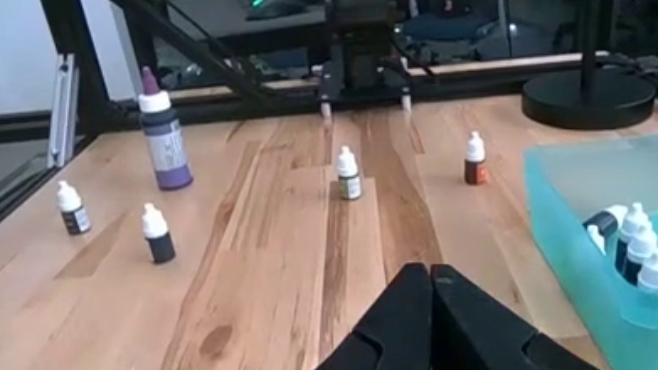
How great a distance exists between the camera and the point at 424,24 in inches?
126.38

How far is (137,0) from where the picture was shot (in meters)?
0.754

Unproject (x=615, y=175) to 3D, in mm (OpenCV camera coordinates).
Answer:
(218, -7, 398)

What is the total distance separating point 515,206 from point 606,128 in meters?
0.213

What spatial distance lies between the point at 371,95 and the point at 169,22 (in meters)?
0.299

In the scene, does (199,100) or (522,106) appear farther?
(199,100)

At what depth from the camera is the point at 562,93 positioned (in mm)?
630

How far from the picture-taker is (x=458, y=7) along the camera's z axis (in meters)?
3.403

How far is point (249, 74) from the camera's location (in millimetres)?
816

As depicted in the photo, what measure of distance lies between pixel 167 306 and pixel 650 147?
37.1cm

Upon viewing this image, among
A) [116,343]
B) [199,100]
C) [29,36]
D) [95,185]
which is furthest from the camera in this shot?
[29,36]

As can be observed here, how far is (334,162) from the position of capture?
23.42 inches

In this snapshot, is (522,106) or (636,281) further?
(522,106)

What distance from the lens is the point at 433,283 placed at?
92 millimetres

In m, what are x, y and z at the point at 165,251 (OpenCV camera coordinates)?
(-0.128, 0.053, 0.447)

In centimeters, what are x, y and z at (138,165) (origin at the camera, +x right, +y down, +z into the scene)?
(-21.8, -2.2, 65.8)

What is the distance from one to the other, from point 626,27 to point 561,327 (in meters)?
3.567

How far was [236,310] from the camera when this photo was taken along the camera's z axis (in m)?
0.379

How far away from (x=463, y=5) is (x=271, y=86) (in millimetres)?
2920

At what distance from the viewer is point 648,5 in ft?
10.334

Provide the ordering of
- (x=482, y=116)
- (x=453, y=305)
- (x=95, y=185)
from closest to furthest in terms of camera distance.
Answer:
(x=453, y=305) < (x=95, y=185) < (x=482, y=116)

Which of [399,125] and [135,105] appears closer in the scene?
[399,125]

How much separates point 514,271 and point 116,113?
608mm
